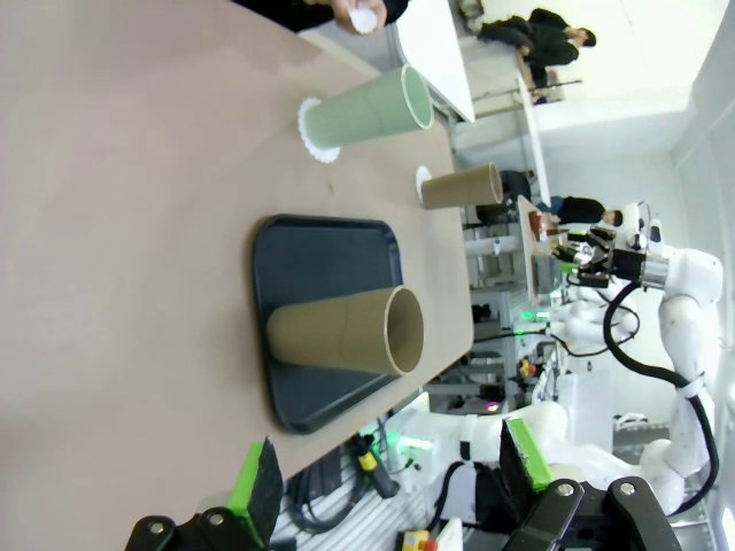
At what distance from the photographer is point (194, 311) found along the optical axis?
1.234 feet

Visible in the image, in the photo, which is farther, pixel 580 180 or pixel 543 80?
pixel 580 180

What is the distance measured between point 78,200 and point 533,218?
7.190ft

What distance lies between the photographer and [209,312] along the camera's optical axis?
0.390m

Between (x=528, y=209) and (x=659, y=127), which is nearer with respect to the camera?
(x=528, y=209)

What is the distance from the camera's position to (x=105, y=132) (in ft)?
0.973

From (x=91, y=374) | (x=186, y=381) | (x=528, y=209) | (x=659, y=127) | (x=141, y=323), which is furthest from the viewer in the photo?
(x=659, y=127)

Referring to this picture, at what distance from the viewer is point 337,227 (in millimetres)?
586

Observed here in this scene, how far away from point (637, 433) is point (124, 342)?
4.928 meters

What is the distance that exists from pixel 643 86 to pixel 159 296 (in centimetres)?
460.4

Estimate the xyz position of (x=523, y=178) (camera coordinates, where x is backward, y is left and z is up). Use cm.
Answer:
(-306.0, -120.8, 80.6)

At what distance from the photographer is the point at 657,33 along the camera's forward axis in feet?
9.888

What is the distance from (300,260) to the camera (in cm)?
51.4

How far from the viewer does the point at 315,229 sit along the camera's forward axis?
21.40 inches

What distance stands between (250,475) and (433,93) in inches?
45.89

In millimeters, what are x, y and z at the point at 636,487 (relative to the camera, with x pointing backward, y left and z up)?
(-82, -69, -53)

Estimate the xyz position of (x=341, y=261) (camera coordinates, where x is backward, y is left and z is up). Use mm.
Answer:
(-587, 38, 29)

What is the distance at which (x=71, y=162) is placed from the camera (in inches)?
10.64

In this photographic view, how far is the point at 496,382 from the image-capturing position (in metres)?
2.430

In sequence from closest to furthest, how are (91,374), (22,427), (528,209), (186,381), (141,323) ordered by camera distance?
(22,427) < (91,374) < (141,323) < (186,381) < (528,209)

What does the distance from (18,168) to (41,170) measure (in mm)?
21

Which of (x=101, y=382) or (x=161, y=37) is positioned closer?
(x=101, y=382)

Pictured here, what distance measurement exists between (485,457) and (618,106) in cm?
330.9
